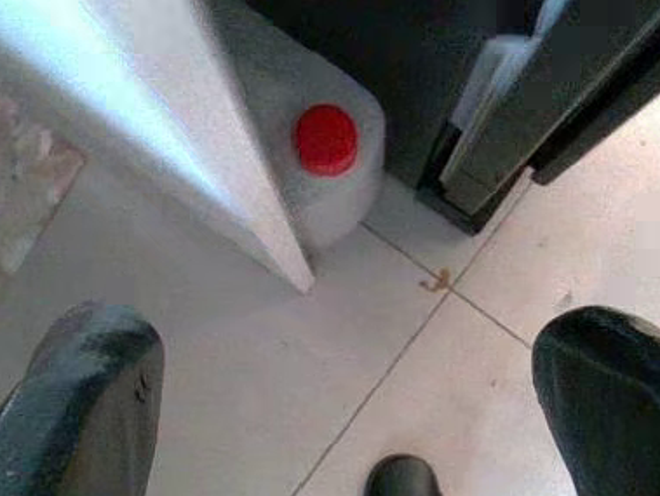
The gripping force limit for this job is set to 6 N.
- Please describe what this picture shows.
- The picture shows a downward view of a light tiled floor with a pale container, a white panel in front of it, a dark object at the upper right, and dark gripper fingers at the lower left and right edges.
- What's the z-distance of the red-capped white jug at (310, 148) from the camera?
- 17.8 in
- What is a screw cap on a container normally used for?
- A screw cap is normally used to seal a container so that its contents do not spill.
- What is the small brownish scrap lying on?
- The small brownish scrap is lying on the tiled floor.
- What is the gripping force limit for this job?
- The gripping force limit for this job is 6 N.
